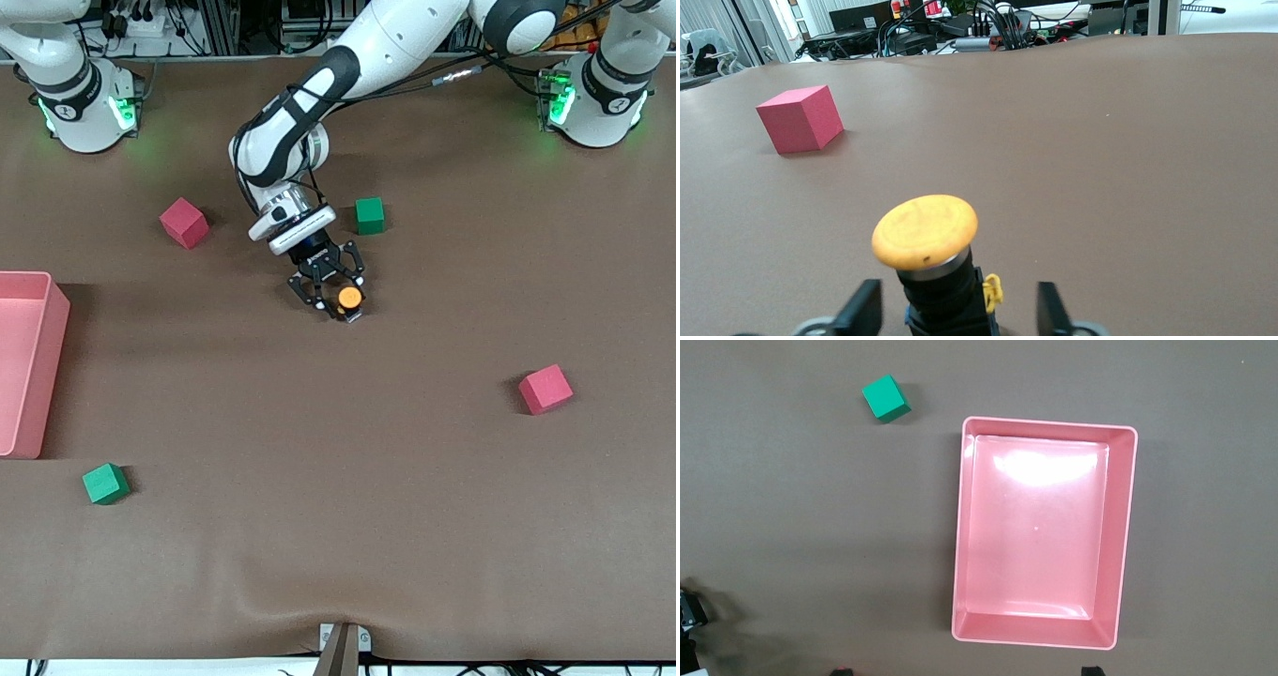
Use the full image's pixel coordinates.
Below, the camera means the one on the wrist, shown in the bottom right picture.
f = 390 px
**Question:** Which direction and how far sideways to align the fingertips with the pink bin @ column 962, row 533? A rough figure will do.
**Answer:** left: 3 centimetres

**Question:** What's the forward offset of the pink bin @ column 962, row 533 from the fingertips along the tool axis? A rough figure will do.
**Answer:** approximately 42 centimetres

